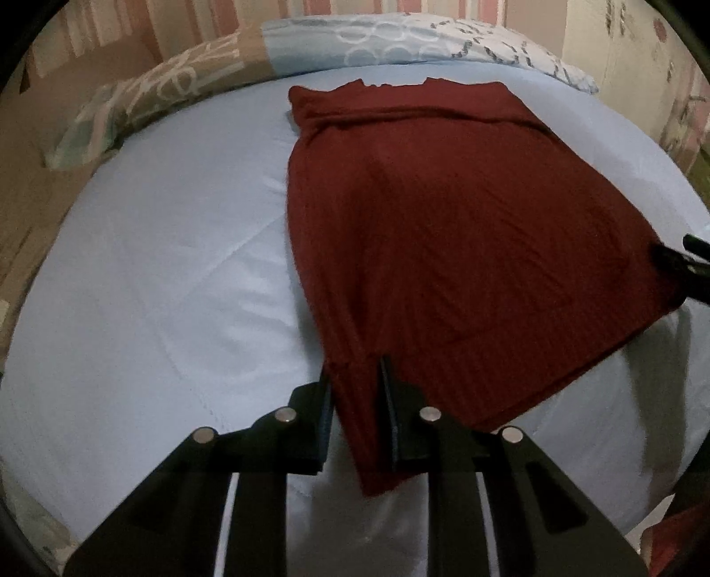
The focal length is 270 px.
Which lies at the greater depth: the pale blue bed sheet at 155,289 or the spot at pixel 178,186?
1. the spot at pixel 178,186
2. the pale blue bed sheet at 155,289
1.
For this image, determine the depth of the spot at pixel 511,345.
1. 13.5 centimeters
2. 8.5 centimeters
1.
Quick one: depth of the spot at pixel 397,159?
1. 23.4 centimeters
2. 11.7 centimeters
1.
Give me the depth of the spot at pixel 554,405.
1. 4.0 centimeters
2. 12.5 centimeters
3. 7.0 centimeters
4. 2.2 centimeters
2.
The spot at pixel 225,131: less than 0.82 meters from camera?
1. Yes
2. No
1.
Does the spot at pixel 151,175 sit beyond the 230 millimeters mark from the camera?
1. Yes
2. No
1.
